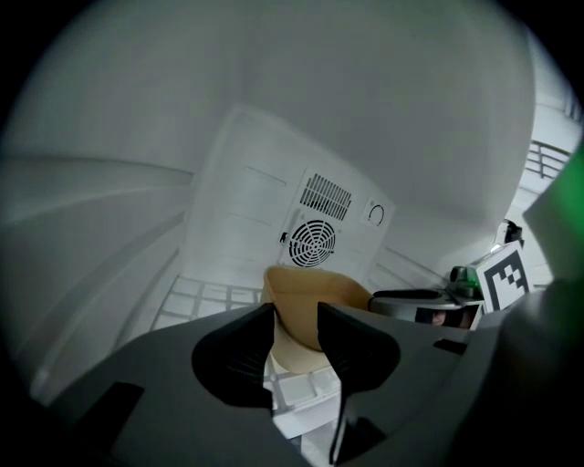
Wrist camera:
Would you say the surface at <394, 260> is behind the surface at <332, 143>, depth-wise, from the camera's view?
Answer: yes
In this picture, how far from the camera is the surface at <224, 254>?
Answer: 17.6 centimetres
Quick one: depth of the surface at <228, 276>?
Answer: 18.8 centimetres
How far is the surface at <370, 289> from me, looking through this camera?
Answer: 27.6 centimetres
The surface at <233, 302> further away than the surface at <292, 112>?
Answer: yes
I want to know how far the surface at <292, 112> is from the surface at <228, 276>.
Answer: 22.8 centimetres
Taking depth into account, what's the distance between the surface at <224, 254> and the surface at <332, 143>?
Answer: 20.9 centimetres
